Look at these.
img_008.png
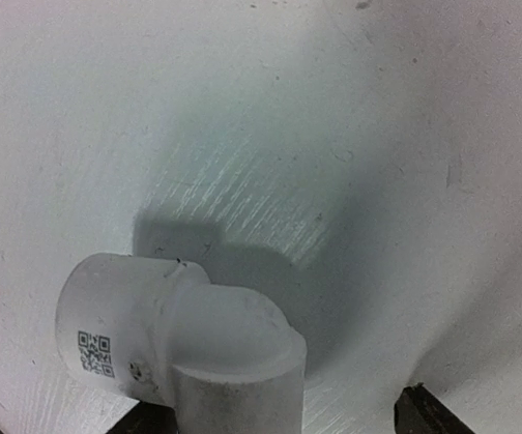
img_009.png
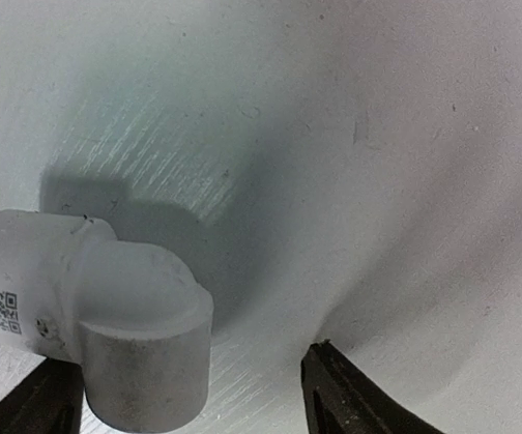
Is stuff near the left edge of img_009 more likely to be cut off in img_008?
no
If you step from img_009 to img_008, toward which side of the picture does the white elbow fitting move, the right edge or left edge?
right edge
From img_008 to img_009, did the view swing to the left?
no
